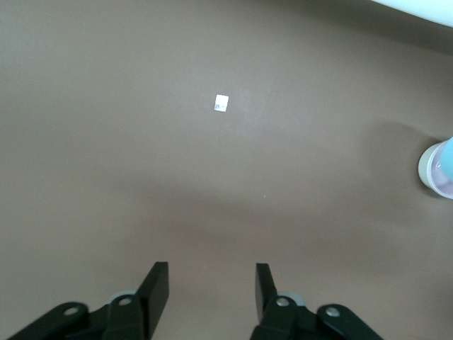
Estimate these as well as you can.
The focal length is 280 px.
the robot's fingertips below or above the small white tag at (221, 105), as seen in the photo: below
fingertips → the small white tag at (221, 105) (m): 0.433
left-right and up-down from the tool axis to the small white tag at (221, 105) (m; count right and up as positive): -0.005, 0.162
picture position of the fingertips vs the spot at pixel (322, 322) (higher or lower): higher
